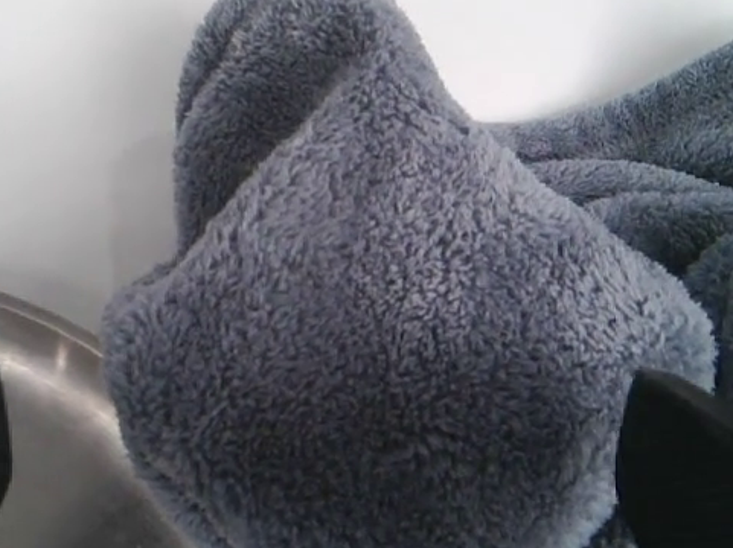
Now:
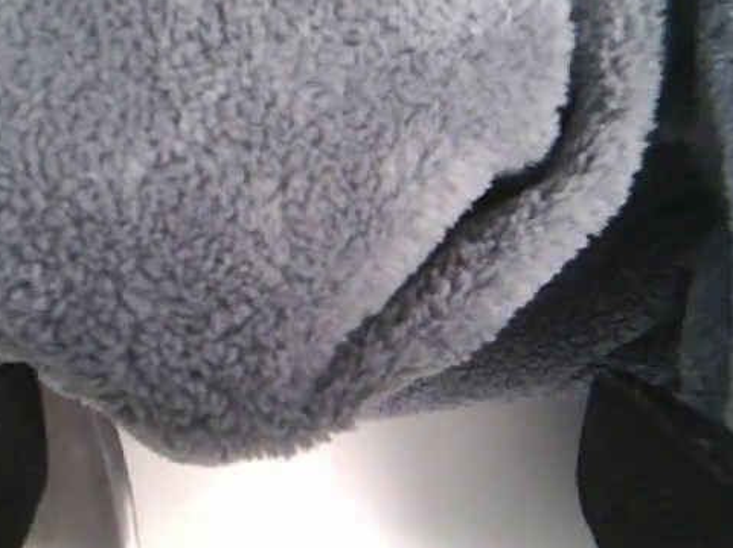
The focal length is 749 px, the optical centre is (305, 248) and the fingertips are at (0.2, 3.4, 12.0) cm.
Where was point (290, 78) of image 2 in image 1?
[486, 385]
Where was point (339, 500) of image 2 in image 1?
out of view
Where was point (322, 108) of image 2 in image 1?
[512, 409]
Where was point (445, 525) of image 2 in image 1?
out of view
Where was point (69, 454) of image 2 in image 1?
out of view
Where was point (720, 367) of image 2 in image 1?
out of view
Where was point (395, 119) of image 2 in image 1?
[571, 420]
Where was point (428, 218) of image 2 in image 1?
[600, 501]
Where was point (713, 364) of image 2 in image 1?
out of view
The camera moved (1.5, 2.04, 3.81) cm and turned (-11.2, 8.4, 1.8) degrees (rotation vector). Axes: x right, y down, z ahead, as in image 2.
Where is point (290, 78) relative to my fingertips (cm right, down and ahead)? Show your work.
Same point in image 1: (486, 385)
Lens distortion: small
Without the rotation = (486, 385) rotated by (11.2, -8.4, -1.8) degrees = (373, 232)
Disparity in y = 232 - 78 = 154 px
Pixels from centre = 232 - 248 = -16 px
Depth = (focal length × move down - pixels from centre × move ahead) / disparity = (749 × 2.04 - (-16) × 3.81) / 154 = (1527.96 - (-60.96)) / 154 = 1588.92 / 154 = 10.3 cm
Right of the camera = (x - centre x) × depth / focal length = (290 - 305) × 10.3 / 749 = -0.2 cm
Down from the camera = (y - centre y) × depth / focal length = (78 - 248) × 10.3 / 749 = -2.3 cm
Offset = (right, down, depth) - fingertips = (-0.2, -2.3, 10.3) - (0.2, 3.4, 12.0) = (-0.4, -5.7, -1.7) cm
Is that point where the fingertips would close? no
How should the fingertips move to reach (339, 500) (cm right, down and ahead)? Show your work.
Same point in image 1: out of view, so can't triangulate
Depth by eye ≈ 19.7 cm
Right of the camera = (x - centre x) × depth / focal length = (339 - 305) × 19.7 / 749 = 0.9 cm
Down from the camera = (y - centre y) × depth / focal length = (500 - 248) × 19.7 / 749 = 6.6 cm
Offset = (right, down, depth) - fingertips = (0.9, 6.6, 19.7) - (0.2, 3.4, 12.0) = (0.7, 3.2, 7.7) cm
Is that point where the fingertips would close? no
